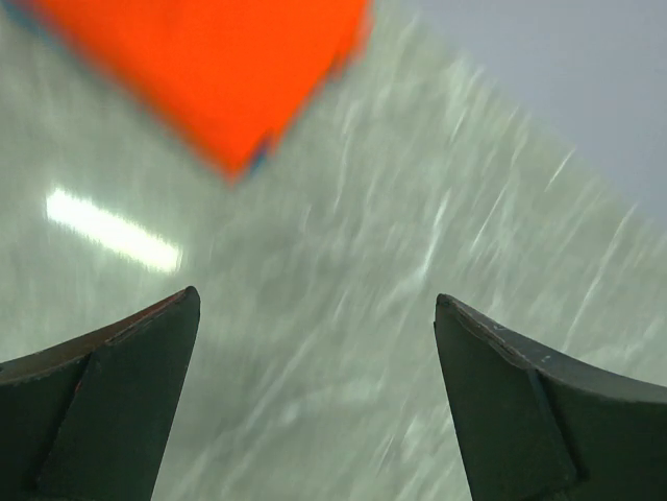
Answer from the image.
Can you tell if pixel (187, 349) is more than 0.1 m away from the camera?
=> Yes
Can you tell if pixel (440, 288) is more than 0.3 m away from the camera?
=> Yes
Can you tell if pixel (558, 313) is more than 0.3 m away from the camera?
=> Yes
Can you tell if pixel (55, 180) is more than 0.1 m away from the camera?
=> Yes
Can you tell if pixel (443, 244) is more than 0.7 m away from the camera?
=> No
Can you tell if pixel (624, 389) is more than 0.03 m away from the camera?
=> Yes
